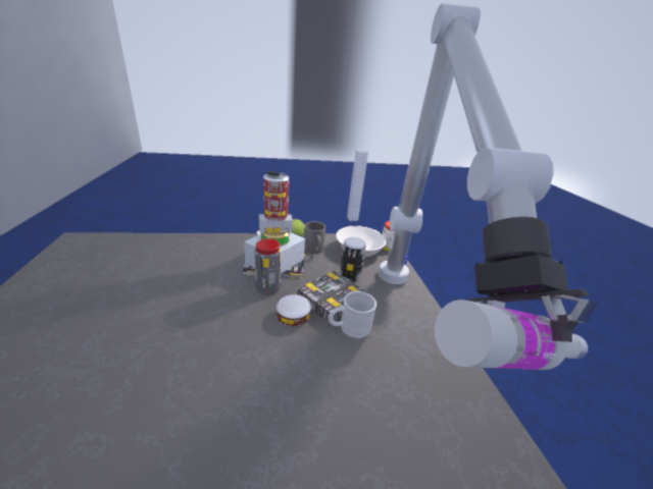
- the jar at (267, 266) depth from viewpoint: 79.1 cm.
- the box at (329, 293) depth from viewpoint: 81.7 cm.
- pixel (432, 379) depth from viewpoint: 65.5 cm.
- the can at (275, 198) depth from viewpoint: 83.3 cm.
